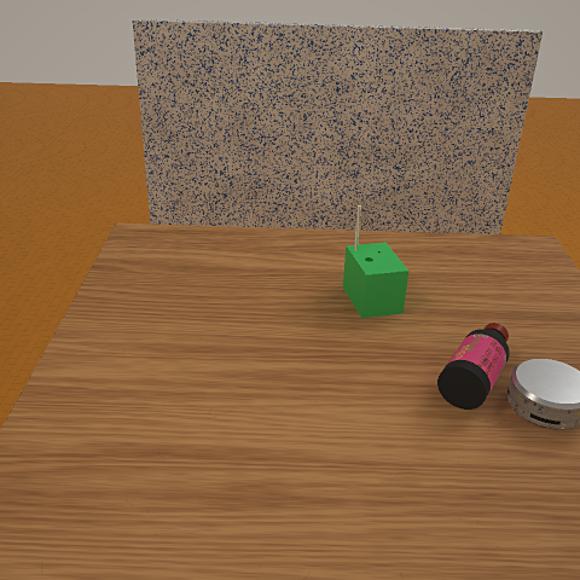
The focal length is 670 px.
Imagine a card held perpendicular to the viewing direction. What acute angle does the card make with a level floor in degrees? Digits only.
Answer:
59
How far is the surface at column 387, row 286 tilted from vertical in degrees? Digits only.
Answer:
0
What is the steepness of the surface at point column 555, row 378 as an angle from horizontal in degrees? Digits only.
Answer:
0
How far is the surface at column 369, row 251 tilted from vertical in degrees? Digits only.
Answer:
89
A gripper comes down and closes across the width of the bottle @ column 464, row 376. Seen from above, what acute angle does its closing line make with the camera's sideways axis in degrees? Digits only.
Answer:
31
